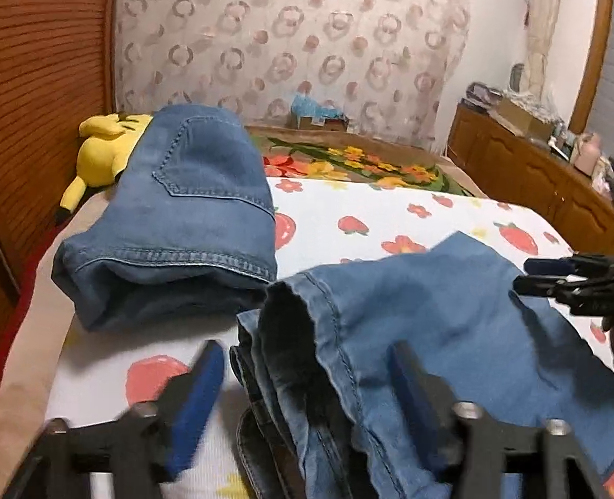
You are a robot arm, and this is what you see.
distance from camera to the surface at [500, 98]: 1.59 meters
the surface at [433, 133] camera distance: 2.04 meters
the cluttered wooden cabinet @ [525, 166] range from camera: 1.41 meters
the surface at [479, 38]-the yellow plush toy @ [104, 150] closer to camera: the yellow plush toy @ [104, 150]
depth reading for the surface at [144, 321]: 0.21 meters
